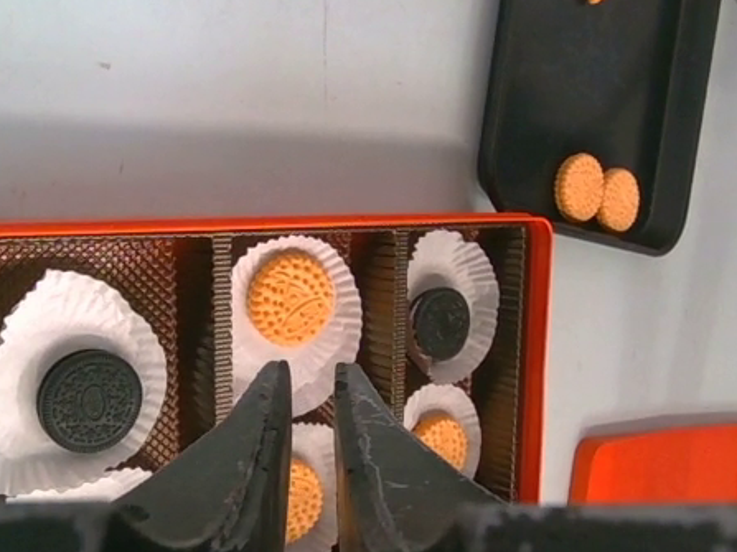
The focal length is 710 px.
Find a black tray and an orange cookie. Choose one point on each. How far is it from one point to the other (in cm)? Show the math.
Black tray: pixel (599, 66), depth: about 51.8 cm
Orange cookie: pixel (292, 289), depth: about 36.7 cm
Difference in the image plane: about 27.4 cm
Depth difference = 51.8 - 36.7 = 15.1 cm
Distance = sqrt(difference in the image plane^2 + depth difference^2) = sqrt(27.4^2 + 15.1^2) = 31.3 cm
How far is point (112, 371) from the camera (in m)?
0.317
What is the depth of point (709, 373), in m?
0.669
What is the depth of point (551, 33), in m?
0.484
